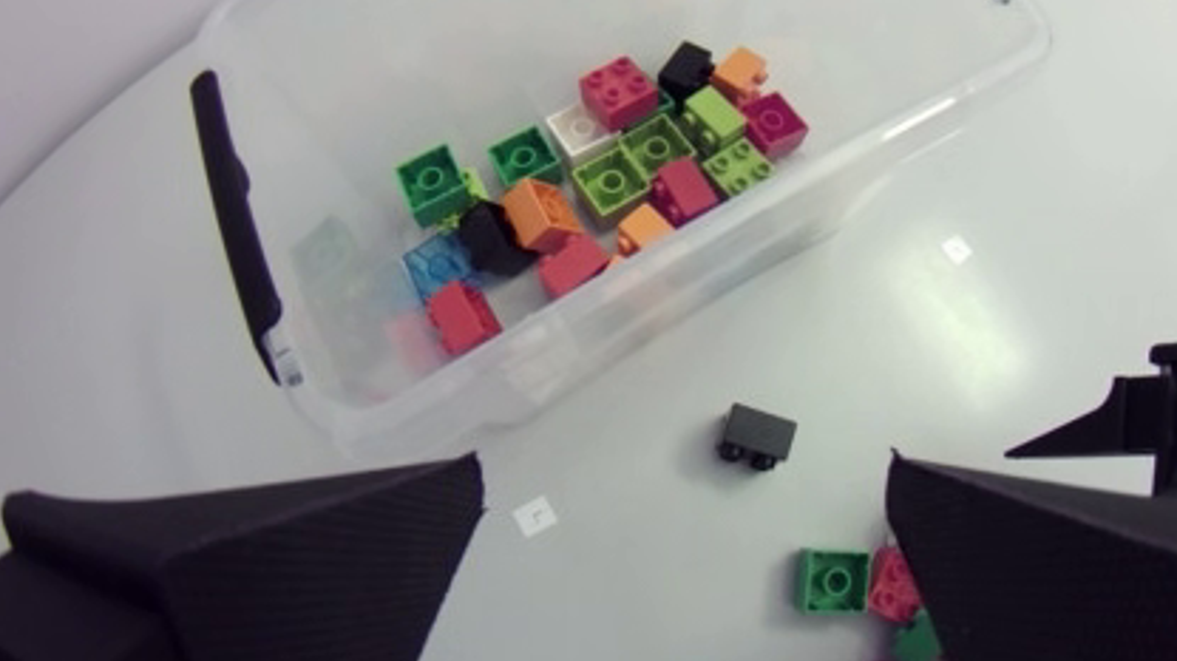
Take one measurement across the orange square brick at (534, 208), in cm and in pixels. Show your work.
Actual size ≈ 3.8 cm
Edge pixels: (519, 186), (560, 247)
Size in the image = √((560 − 519)² + (247 − 186)²) = 73 px
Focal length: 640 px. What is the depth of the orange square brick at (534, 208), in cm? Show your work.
Distance from the camera = focal length × actual size ÷ size in the image = 640 × 3.8 ÷ 73 = 33.3 cm
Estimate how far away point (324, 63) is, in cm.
22.7
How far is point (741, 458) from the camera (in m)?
0.305
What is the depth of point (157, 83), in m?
0.372
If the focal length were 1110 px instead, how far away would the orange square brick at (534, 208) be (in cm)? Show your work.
Distance from the camera = focal length × actual size ÷ size in the image = 1110 × 3.8 ÷ 73 = 57.8 cm
